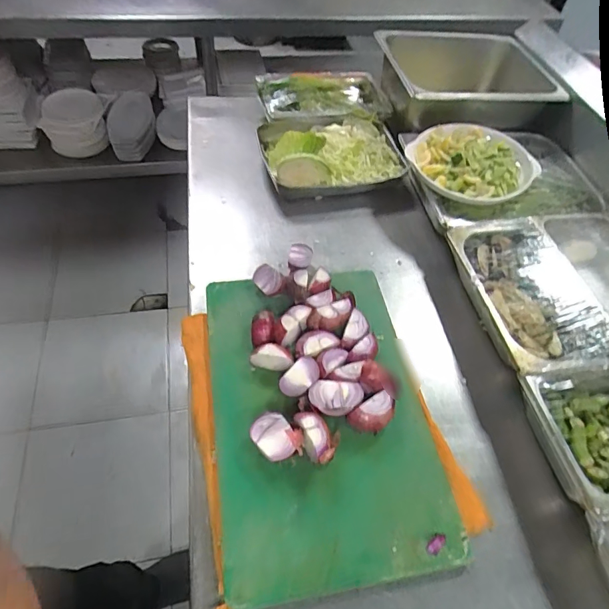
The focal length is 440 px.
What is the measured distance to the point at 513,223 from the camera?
72.4 centimetres

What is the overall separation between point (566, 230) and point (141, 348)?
126.0 cm

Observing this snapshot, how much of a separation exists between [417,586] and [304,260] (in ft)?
1.422

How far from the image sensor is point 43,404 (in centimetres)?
138.6

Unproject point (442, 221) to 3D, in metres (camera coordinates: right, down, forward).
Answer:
(0.224, -0.135, 0.721)

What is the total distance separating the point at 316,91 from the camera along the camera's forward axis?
89.7 centimetres

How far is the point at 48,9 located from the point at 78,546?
1.472 metres

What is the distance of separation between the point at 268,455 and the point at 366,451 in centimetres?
11.8

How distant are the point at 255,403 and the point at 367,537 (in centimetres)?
19.2

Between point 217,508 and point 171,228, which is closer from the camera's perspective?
point 217,508

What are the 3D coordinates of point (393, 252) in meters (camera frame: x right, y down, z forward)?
(0.149, -0.087, 0.744)

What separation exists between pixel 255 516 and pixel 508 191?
2.111ft

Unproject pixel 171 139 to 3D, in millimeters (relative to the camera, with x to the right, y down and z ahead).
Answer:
(-490, -608, 1641)

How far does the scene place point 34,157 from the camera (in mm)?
1620

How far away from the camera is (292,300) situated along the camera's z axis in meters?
0.613

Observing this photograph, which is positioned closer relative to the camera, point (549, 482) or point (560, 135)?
point (549, 482)

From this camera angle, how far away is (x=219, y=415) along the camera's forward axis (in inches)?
21.11

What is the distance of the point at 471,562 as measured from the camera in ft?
1.520

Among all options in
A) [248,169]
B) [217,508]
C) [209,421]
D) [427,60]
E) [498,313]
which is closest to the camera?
[217,508]

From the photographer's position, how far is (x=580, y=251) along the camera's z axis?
719 mm

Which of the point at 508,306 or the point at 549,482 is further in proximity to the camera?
the point at 508,306

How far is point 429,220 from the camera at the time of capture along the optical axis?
31.24 inches

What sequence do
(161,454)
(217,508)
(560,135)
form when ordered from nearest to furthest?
1. (217,508)
2. (560,135)
3. (161,454)
